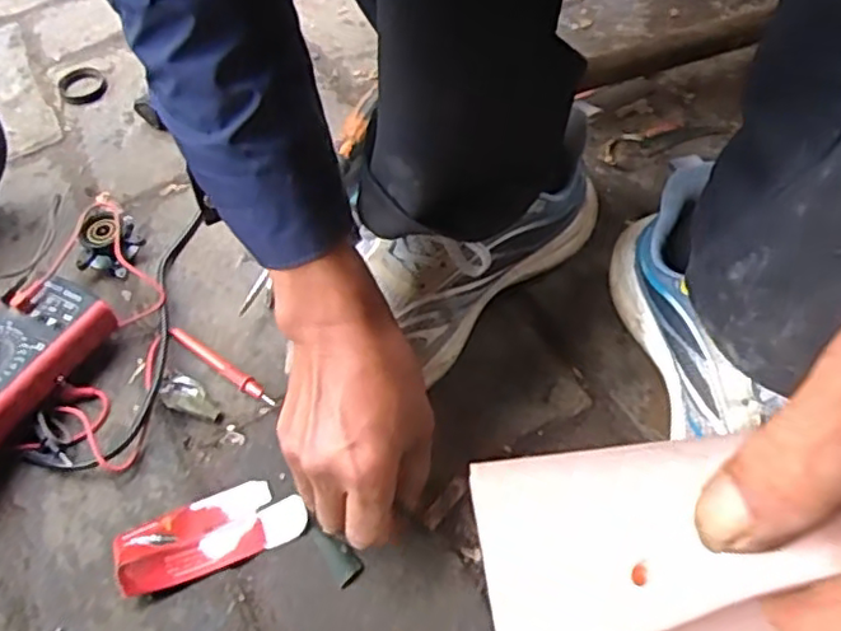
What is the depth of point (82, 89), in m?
0.723
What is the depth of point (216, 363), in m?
0.516
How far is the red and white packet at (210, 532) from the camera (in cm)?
44.7
